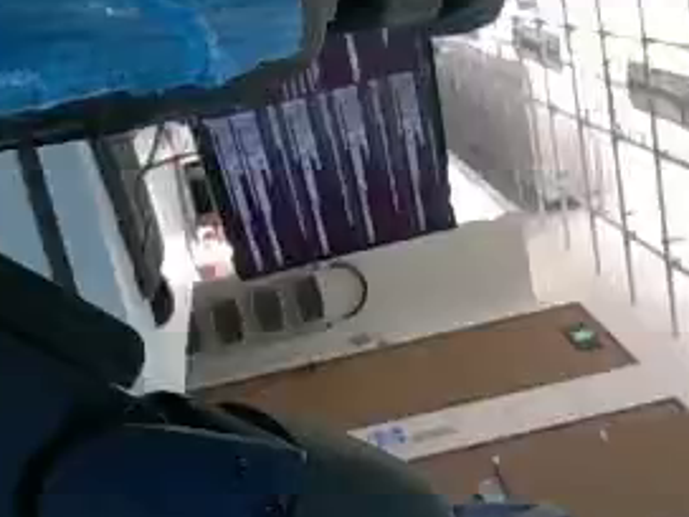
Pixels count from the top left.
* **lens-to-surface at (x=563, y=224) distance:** 17.7 feet
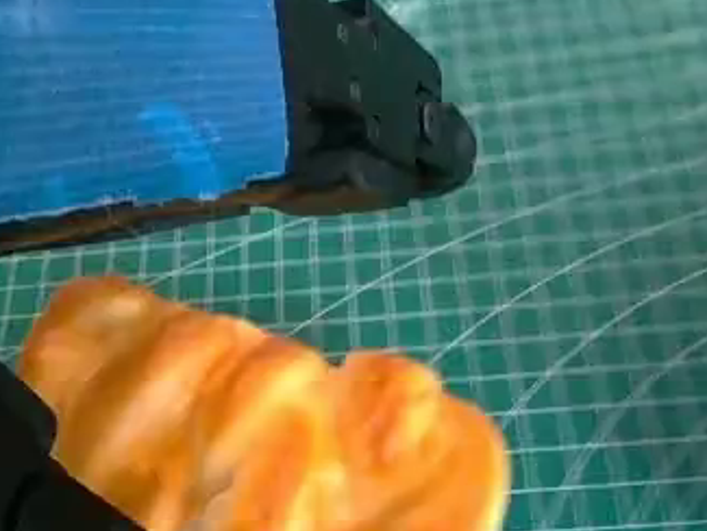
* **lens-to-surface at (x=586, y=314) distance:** 0.7 feet
